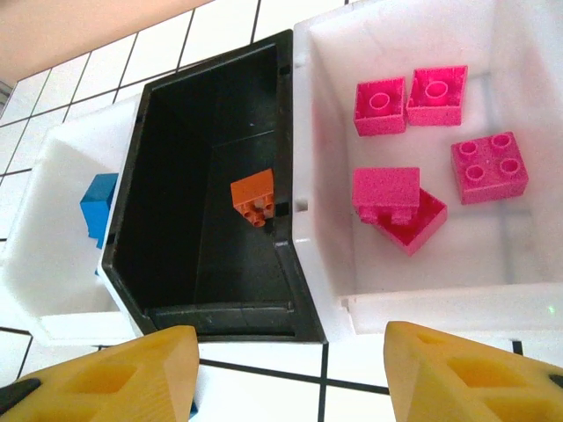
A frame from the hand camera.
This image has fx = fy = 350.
Q1. To set a sponge in the opposite half of the image from the small magenta-pink plastic brick near <489, 169>, should the robot put it in the left or right half?
A1. left

Q2. Is it false that the small magenta-pink plastic brick near <489, 169> sits right of the photo's centre?
A2. no

